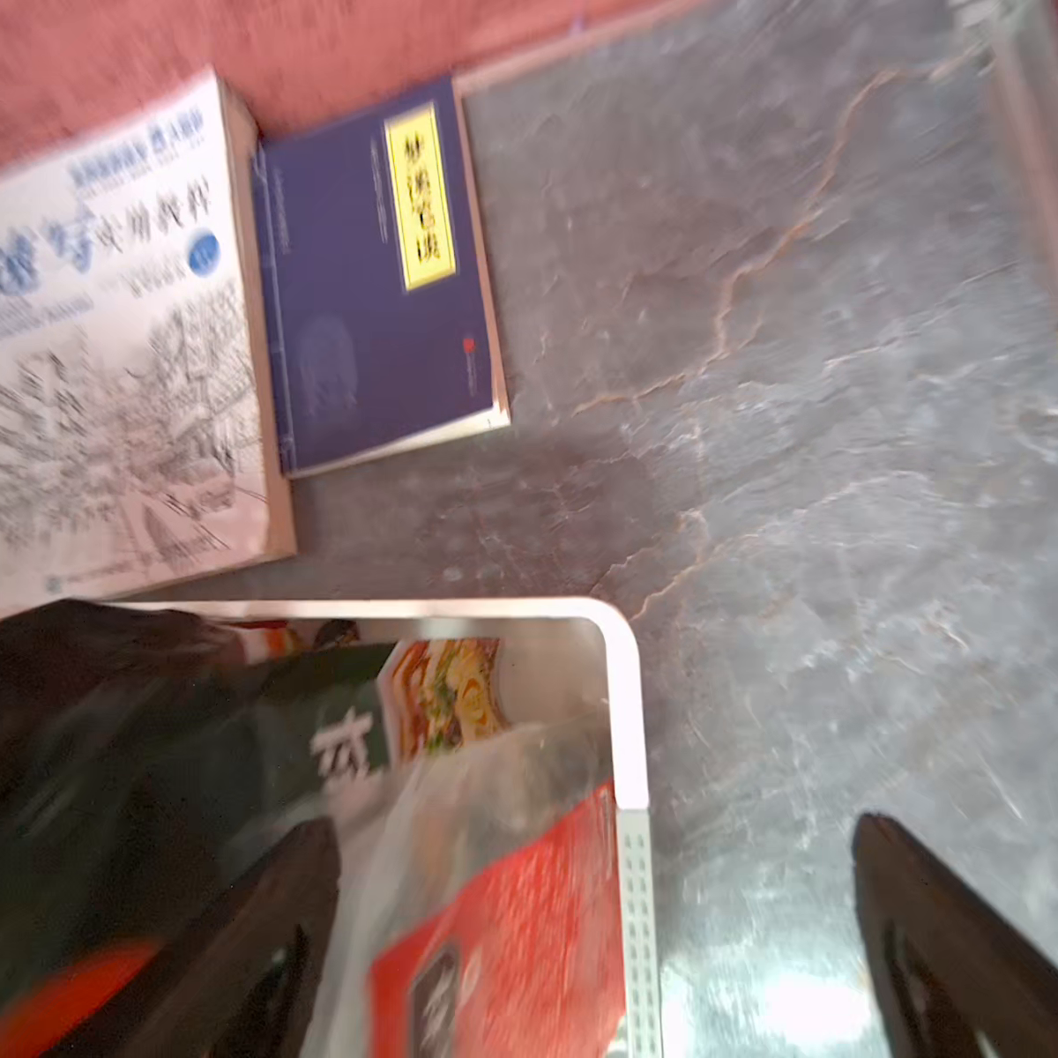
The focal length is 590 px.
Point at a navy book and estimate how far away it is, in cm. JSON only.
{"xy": [381, 321], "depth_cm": 31.5}
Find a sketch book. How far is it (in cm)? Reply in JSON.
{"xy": [11, 409], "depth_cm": 35.1}
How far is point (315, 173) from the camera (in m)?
0.334
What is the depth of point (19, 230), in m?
0.364
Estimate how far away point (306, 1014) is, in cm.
8.7
